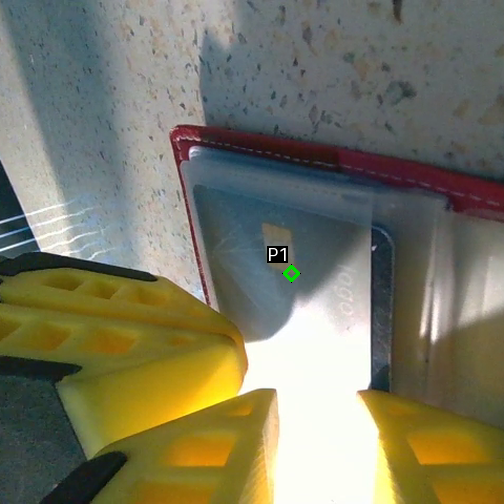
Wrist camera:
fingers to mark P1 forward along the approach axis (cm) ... 1.6
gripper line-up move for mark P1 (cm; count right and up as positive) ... -0.7, 2.6
